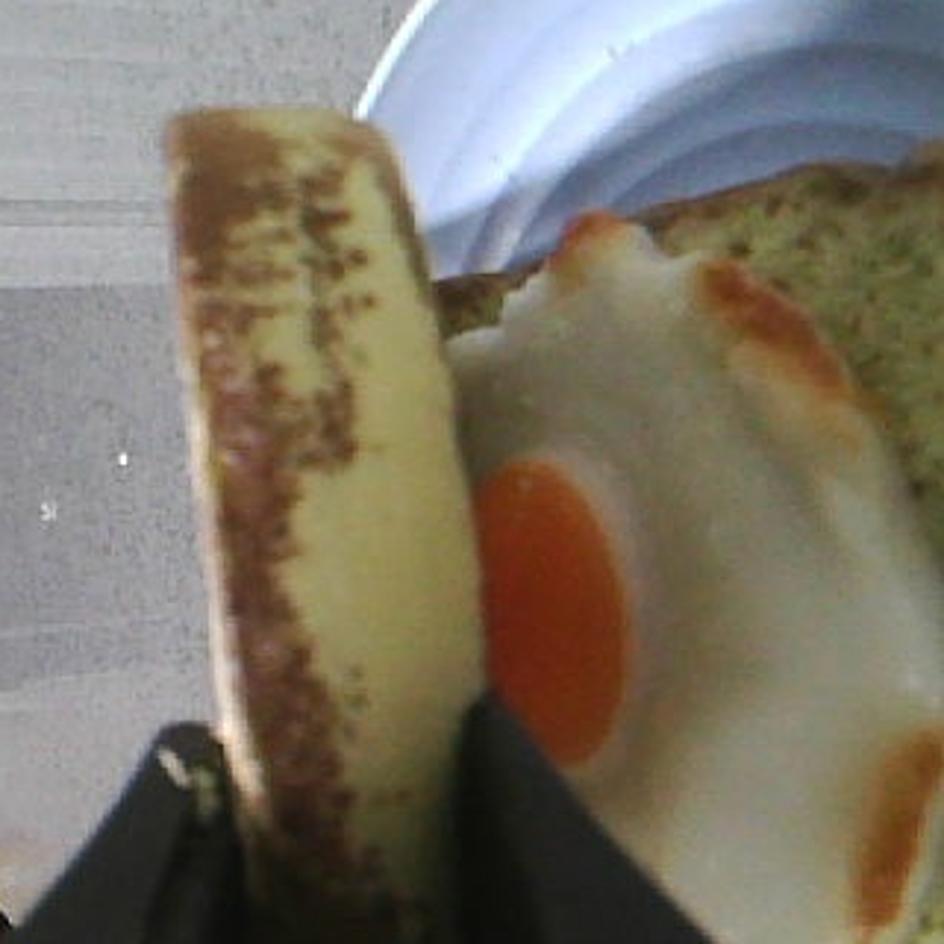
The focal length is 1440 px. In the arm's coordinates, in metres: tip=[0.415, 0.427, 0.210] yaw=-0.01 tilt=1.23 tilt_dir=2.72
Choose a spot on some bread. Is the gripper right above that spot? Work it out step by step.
Bread: pixel (316, 386)
Spot straight below the gripper: (872, 767)
Gap right in the image ≈ 0.016 m, ignoring height (the point only appears left of the landing spot because of the viewpoint)
Gap up in the image ≈ 0.035 m
Image right, in the arm's axes = (cos(yaw), sin(yaw)) = (cos(-0.01), sin(-0.01)) = (1.000, -0.010)
Image up, in the arm's axes = (-sin(yaw), cos(yaw)) = (0.010, 1.000)
Move = gap right × image right + gap up × image up = 0.016 × (1.000, -0.010) + 0.035 × (0.010, 1.000) = (0.016, 0.035) m
New position = tip + move = (0.415, 0.427) + (0.016, 0.035) = (0.431, 0.462) m
Length of the move = √(0.016² + 0.035²) = 0.038 m
Lined up (within 0.02 m)? 0.038 ≥ 0.02, so no
